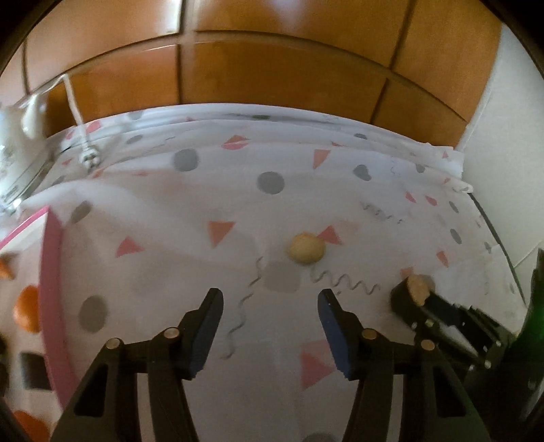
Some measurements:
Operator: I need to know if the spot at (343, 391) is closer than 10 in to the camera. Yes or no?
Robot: Yes
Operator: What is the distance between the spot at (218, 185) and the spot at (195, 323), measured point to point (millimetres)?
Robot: 163 mm
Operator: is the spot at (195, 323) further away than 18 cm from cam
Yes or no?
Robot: No
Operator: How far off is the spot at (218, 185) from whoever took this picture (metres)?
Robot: 0.209 m
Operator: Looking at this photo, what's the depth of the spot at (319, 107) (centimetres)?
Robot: 33.8 cm
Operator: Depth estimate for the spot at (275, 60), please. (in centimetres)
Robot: 25.6 cm
